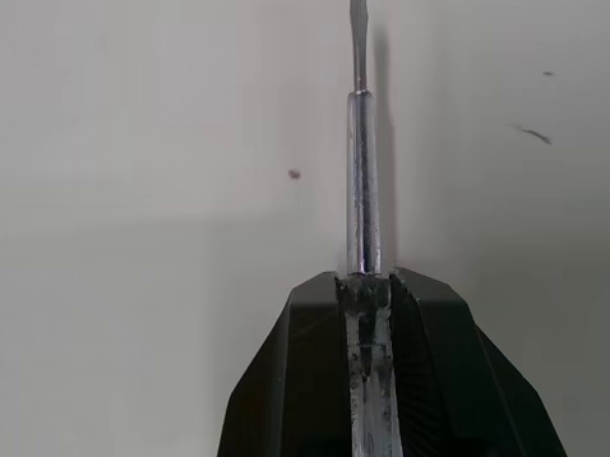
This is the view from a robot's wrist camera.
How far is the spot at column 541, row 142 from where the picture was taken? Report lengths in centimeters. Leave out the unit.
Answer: 12.1
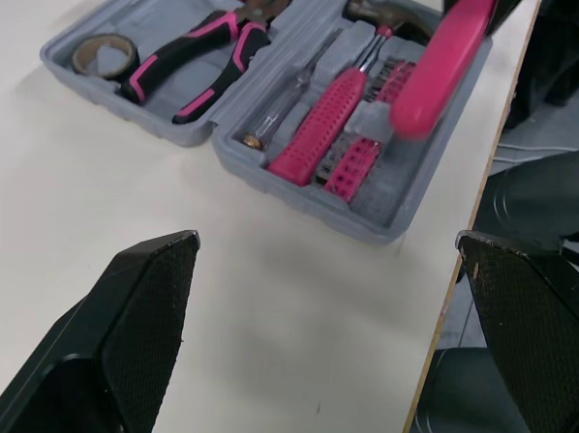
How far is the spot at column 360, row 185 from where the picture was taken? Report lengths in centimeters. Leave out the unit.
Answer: 21.5
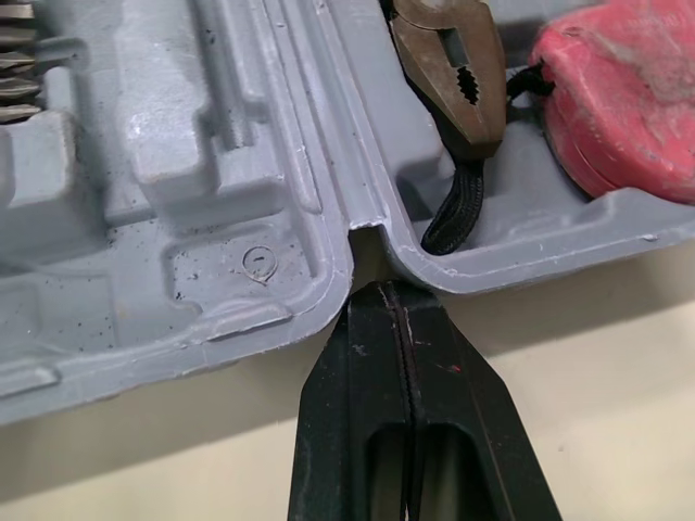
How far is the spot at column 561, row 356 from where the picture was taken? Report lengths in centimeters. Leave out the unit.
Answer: 10.0
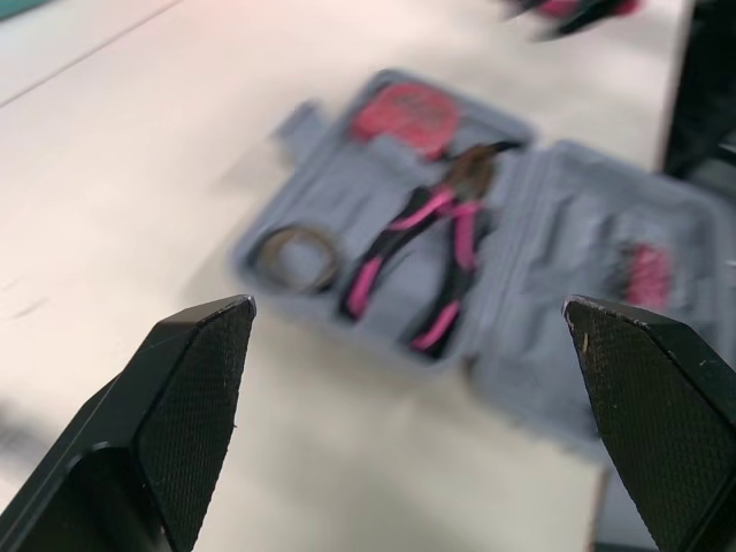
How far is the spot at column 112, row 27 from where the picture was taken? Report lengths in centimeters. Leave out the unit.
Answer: 33.9
